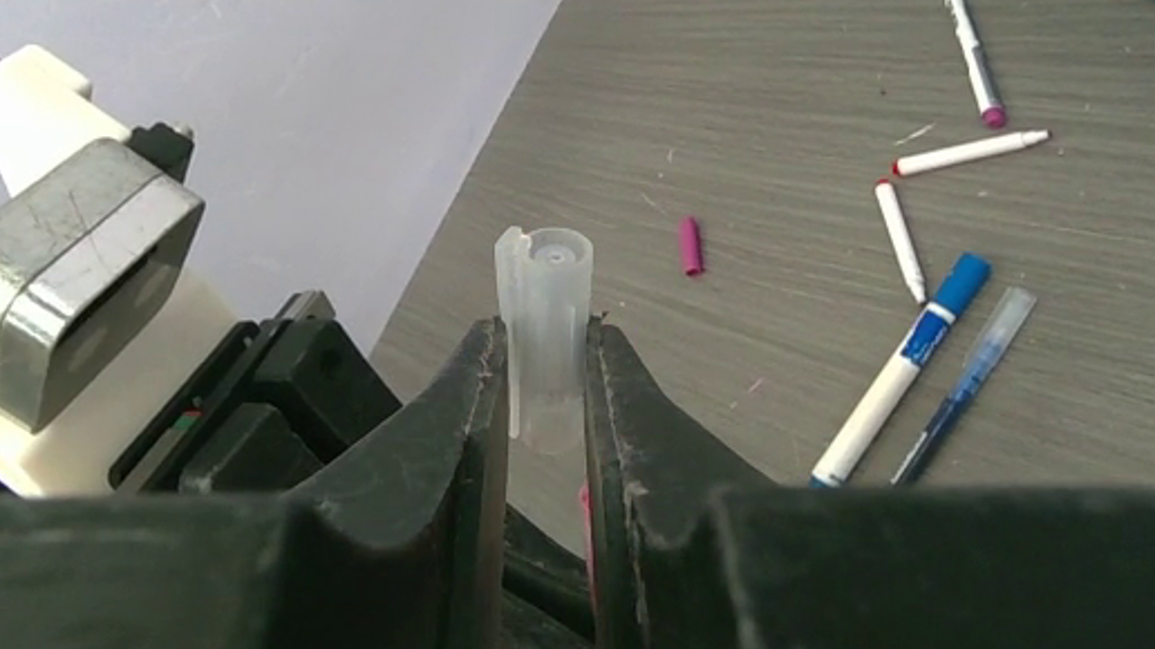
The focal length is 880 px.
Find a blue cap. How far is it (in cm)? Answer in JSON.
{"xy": [965, 280], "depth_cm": 44.0}
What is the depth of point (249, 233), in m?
0.789
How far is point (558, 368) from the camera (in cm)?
14.7
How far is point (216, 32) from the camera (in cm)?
73.8
